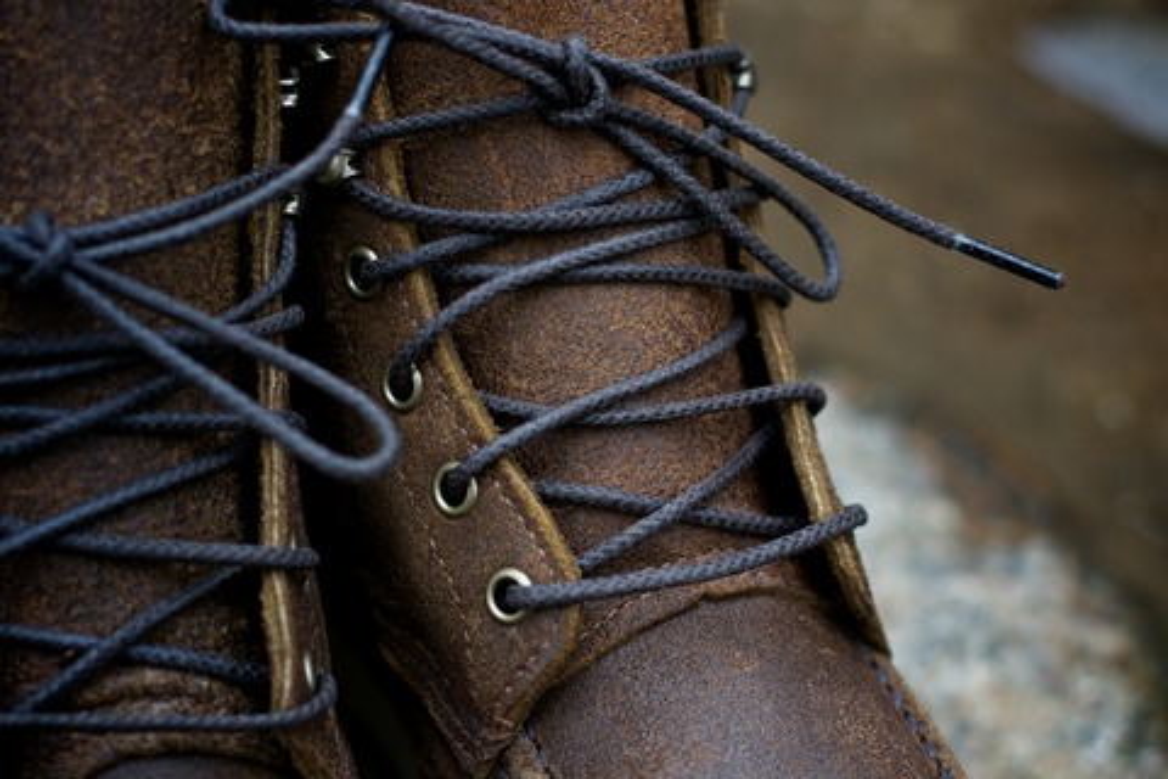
the shoelace aglet at x=1008, y=261 long side:
0.9 in.
